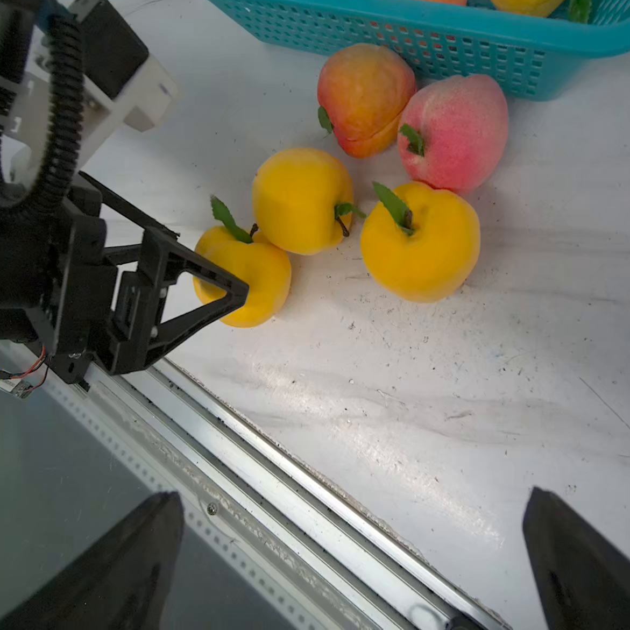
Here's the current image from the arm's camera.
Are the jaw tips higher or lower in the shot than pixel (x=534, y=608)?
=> The jaw tips are higher in the shot.
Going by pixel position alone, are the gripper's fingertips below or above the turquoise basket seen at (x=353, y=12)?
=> The gripper's fingertips appear below the turquoise basket seen at (x=353, y=12) in the picture.
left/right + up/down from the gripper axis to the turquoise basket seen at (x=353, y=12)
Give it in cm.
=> Move the gripper 0.2 cm left and 13.7 cm up.
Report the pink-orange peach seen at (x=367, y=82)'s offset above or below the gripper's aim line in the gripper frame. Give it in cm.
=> It's 10.6 cm up in the gripper's frame.
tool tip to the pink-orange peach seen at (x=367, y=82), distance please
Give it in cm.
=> Estimated at 25.1 cm.
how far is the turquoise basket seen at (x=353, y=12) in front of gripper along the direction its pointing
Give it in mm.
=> It's 199 mm.
